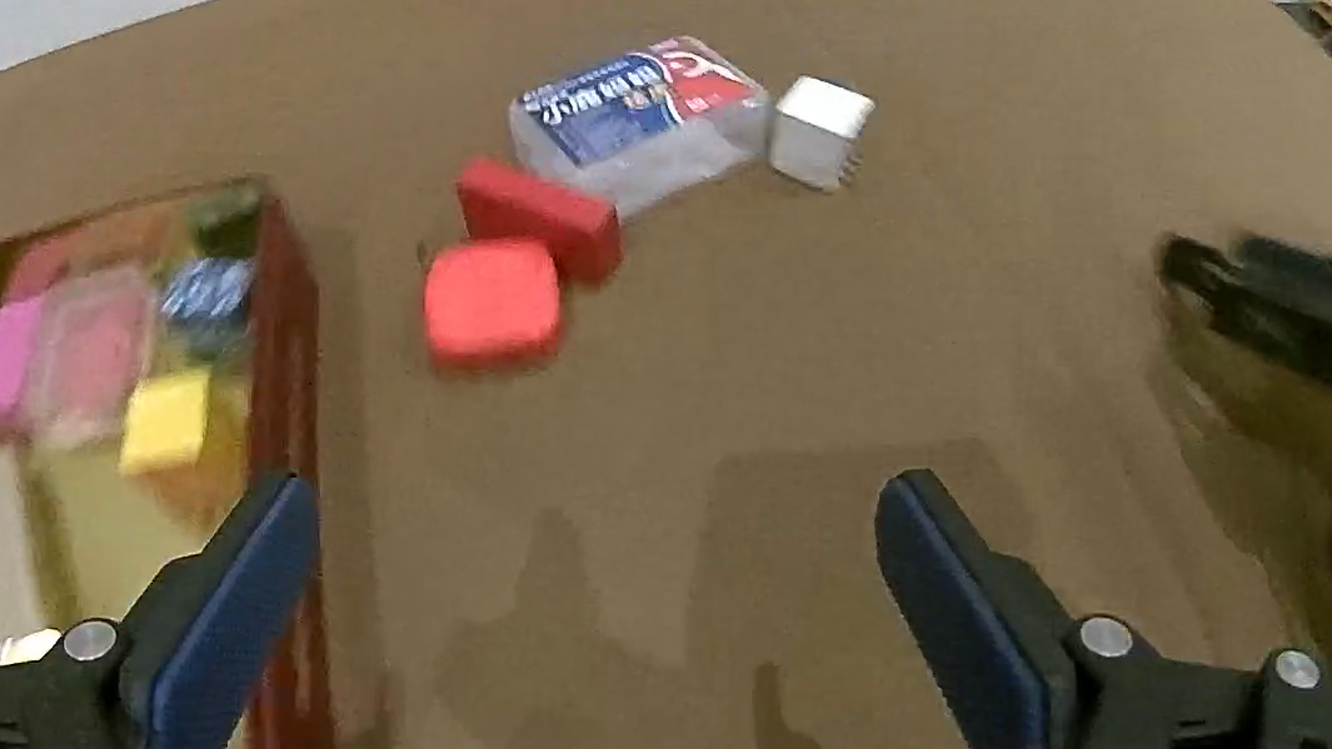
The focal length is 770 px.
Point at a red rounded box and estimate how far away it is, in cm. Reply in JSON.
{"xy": [488, 294], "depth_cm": 25.6}
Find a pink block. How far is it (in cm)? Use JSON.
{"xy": [15, 328], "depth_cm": 25.3}
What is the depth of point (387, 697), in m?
0.184
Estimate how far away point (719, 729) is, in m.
0.174
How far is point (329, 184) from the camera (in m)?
0.329
